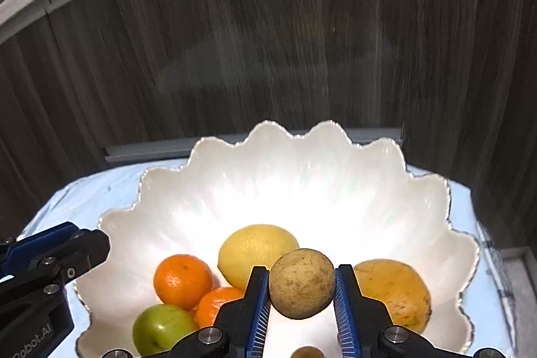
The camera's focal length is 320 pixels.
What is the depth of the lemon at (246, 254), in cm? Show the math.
Real size: about 5.4 cm
Opposite edges: (222, 274), (281, 228)
Size in the image = sqrt((281 - 222)^2 + (274 - 228)^2) = 75 px
Depth = focal length * real size / size in the image = 320 * 5.4 / 75 = 23.0 cm
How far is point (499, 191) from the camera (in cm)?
55.2
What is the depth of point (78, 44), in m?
0.409
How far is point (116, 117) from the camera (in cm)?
51.3
